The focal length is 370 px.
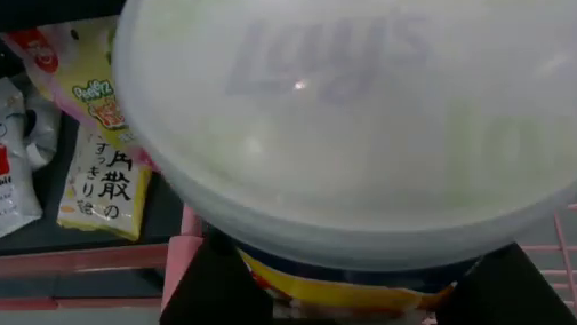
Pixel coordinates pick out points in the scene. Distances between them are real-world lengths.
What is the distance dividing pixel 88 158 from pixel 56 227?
0.349 feet

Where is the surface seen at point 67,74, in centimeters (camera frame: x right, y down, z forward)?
(-17.9, -7.1, 31.7)

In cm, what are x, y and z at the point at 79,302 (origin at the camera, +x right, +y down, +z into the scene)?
(-53.8, 36.1, 101.3)

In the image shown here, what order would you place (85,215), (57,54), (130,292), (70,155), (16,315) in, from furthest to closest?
(16,315) → (130,292) → (70,155) → (85,215) → (57,54)

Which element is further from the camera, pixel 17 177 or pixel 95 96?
pixel 17 177

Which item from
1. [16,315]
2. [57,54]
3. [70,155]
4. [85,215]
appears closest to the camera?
[57,54]

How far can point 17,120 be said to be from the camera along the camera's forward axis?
53.4cm

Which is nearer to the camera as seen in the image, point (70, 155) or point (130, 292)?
point (70, 155)

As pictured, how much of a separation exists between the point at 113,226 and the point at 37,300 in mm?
820

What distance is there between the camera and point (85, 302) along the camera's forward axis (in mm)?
1008

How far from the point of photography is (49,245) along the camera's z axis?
1.645 feet

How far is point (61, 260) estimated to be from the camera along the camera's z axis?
1.645ft

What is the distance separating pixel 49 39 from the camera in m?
0.303

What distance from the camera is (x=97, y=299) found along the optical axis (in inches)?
39.12

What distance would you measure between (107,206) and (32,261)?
0.159 meters

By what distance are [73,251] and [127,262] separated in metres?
0.070

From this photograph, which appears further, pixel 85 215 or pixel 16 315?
pixel 16 315

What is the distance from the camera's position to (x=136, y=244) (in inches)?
17.60

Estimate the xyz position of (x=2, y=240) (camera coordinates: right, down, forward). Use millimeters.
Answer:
(-383, 105, 534)

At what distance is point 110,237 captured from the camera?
457 millimetres

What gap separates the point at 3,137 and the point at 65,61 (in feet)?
0.987

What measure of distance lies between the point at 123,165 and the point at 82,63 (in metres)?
0.179

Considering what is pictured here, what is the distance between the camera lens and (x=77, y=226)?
0.473m
